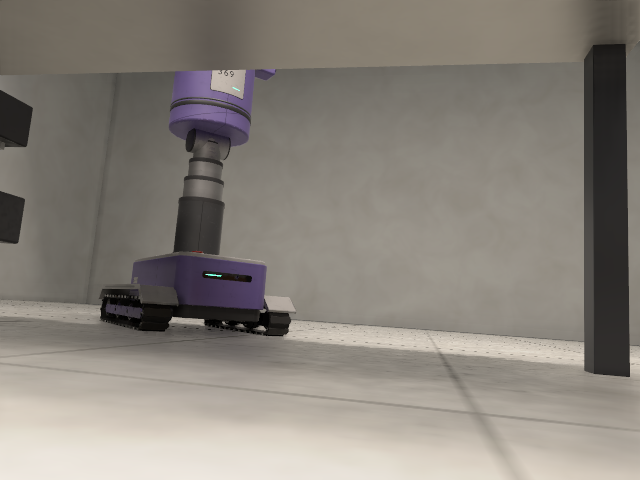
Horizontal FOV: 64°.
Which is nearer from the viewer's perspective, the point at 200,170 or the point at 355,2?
the point at 355,2

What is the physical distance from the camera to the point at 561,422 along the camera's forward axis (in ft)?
1.610

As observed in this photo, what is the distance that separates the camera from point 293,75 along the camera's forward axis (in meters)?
5.639

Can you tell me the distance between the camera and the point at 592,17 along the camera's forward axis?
1.091 m

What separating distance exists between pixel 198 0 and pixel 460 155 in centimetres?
437.5

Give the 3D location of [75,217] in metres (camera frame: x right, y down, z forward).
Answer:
(-2.606, -0.240, 5.460)

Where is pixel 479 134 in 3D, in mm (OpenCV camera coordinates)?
(1605, -1062, 5155)

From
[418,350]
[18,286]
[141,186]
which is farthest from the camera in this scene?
[141,186]

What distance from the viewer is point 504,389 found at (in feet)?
2.342

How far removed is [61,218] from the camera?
5.250 m

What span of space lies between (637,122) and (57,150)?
5.680m

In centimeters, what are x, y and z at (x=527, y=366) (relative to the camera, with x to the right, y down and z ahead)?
(47.3, 28.8, 116.8)

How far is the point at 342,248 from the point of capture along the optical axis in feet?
17.198

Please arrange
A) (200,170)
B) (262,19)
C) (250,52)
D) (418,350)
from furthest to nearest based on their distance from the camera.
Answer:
(200,170) > (418,350) > (250,52) > (262,19)

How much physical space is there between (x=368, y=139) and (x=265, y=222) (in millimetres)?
1392

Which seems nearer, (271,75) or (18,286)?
(271,75)

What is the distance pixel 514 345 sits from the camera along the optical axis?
7.937ft

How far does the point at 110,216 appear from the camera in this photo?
228.38 inches

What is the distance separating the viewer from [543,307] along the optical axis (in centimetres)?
479.6

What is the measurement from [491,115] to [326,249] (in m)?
2.145

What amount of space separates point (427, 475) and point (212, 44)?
4.122 ft

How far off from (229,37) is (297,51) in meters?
0.175

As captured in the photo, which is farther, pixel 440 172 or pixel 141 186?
pixel 141 186
